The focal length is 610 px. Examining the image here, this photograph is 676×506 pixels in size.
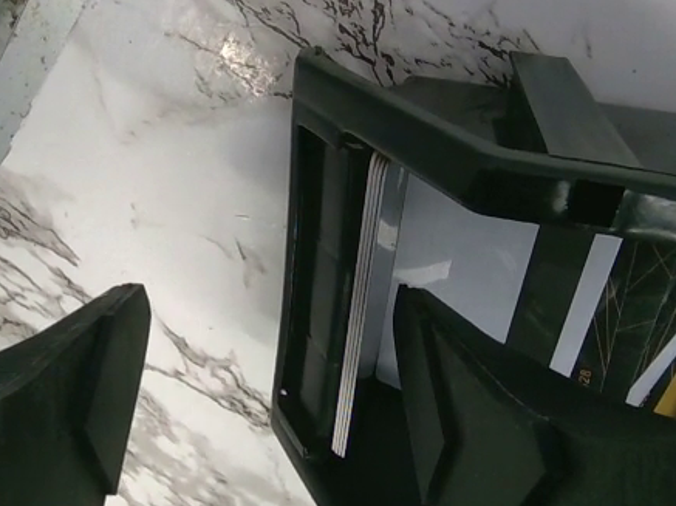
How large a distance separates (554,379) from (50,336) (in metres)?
0.083

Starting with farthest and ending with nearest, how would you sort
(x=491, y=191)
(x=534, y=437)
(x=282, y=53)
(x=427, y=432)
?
(x=282, y=53)
(x=427, y=432)
(x=491, y=191)
(x=534, y=437)

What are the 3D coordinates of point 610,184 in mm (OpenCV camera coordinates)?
(38, -10, 88)

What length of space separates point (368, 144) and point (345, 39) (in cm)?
5.5

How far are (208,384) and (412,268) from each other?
3.88 inches

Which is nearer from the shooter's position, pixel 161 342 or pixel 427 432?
pixel 427 432

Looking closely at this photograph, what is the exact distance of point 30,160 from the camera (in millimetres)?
196

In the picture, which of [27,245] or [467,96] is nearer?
[467,96]

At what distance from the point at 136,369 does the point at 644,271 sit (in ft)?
0.406

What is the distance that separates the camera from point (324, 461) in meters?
0.170

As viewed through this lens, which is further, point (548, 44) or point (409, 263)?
point (409, 263)

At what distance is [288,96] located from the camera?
0.171 meters

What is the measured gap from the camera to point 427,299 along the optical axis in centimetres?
13.3

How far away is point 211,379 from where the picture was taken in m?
0.235

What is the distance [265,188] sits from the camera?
0.614 ft

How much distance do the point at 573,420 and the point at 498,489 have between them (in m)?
0.015

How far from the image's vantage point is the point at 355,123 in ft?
0.381

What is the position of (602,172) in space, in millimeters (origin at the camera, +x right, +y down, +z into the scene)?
(38, -12, 88)

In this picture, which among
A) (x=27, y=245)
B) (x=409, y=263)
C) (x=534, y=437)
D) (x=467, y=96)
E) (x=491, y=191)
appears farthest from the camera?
(x=27, y=245)

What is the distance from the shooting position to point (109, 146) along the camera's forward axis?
0.618 ft

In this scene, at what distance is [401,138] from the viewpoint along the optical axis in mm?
105

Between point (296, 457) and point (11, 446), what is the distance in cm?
11.1

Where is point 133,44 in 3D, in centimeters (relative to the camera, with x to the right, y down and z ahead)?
(-5.9, -6.1, 16.9)
